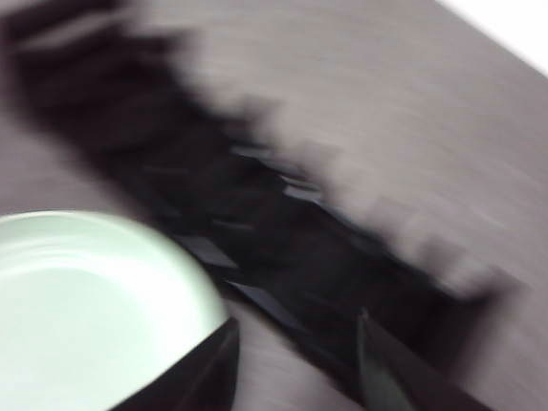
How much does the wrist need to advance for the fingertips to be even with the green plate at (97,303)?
152 mm.
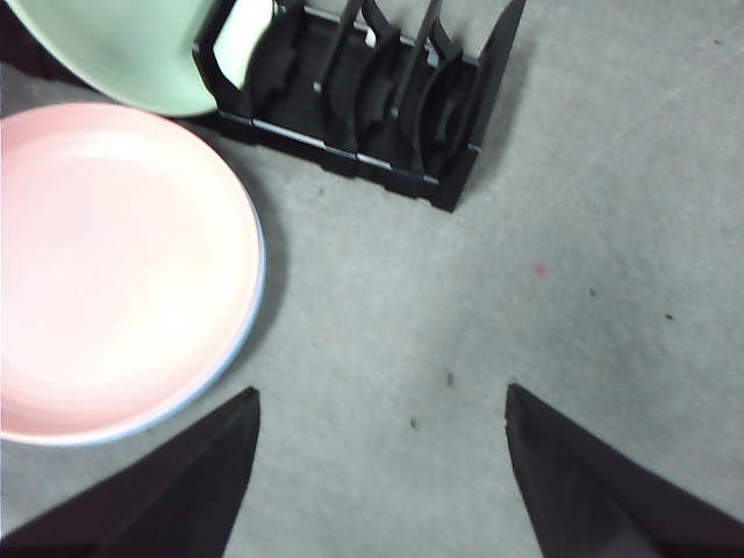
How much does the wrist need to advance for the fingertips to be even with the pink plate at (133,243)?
219 mm.
